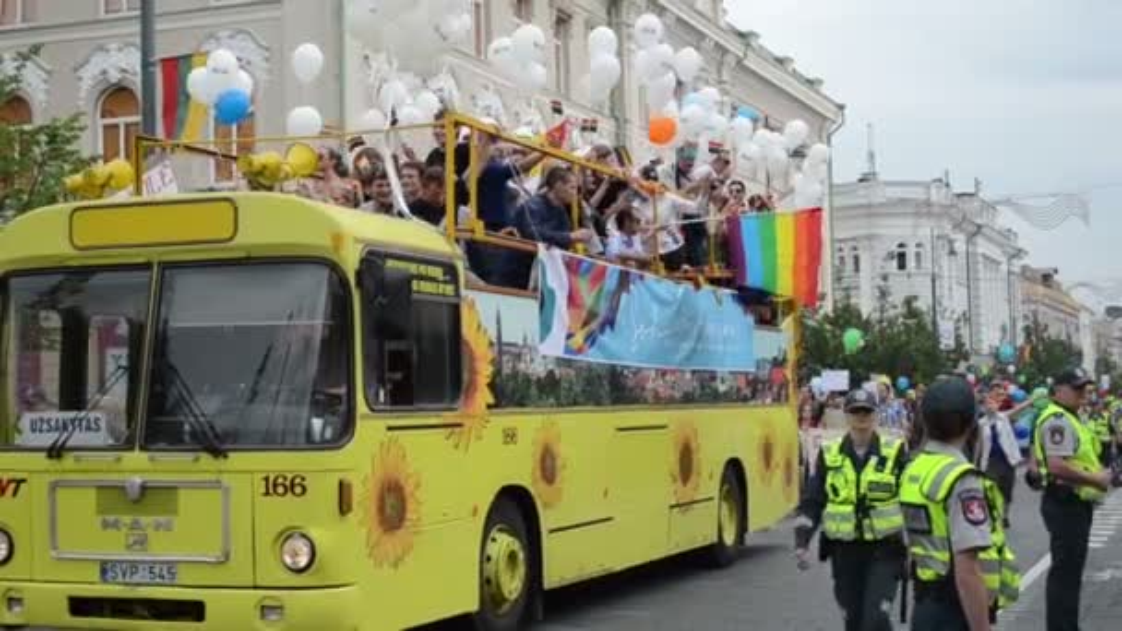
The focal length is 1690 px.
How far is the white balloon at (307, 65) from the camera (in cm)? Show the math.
Edge pixels: (307, 42), (307, 83)
Actual size ≈ 33.8 cm
Size in pixels = 83 − 42 = 41 px
Depth = focal length × actual size ÷ size in pixels = 1690 × 33.8 ÷ 41 = 1393.2 cm
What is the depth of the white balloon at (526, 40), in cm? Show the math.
Edge pixels: (528, 23), (528, 61)
Actual size ≈ 32.3 cm
Size in pixels = 61 − 23 = 38 px
Depth = focal length × actual size ÷ size in pixels = 1690 × 32.3 ÷ 38 = 1436.5 cm
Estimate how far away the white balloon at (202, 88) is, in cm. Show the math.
Edge pixels: (197, 67), (208, 105)
Actual size ≈ 32.5 cm
Size in pixels = √((208 − 197)² + (105 − 67)²) = 40 px
Depth = focal length × actual size ÷ size in pixels = 1690 × 32.5 ÷ 40 = 1373.1 cm
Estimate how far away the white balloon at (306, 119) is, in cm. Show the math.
Edge pixels: (285, 121), (323, 121)
Actual size ≈ 30.9 cm
Size in pixels = 323 − 285 = 38 px
Depth = focal length × actual size ÷ size in pixels = 1690 × 30.9 ÷ 38 = 1374.2 cm
